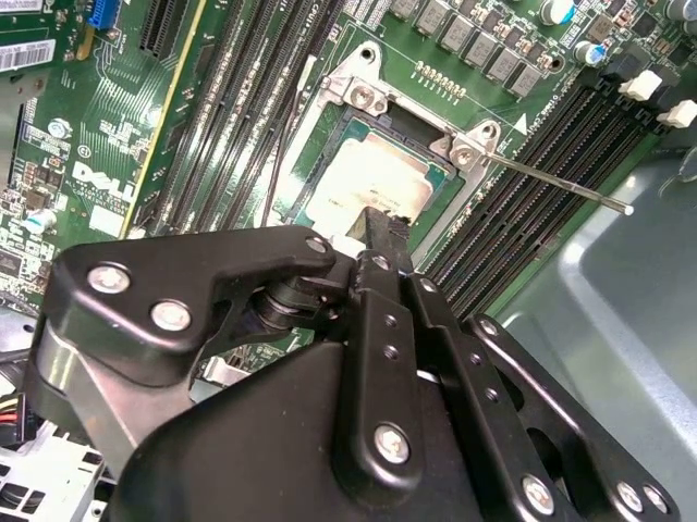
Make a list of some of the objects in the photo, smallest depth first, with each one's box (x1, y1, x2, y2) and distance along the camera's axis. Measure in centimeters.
1. black RAM slot: [140, 0, 188, 60], 14.2 cm
2. white plastic connector: [619, 71, 662, 101], 14.4 cm
3. silver cylindrical capacitor: [574, 41, 607, 66], 14.8 cm
4. white plastic connector: [658, 99, 697, 128], 14.9 cm
5. metal lever rod: [260, 54, 317, 227], 15.6 cm
6. green computer motherboard: [0, 0, 697, 318], 16.8 cm
7. silver cylindrical capacitor: [23, 209, 57, 235], 18.3 cm

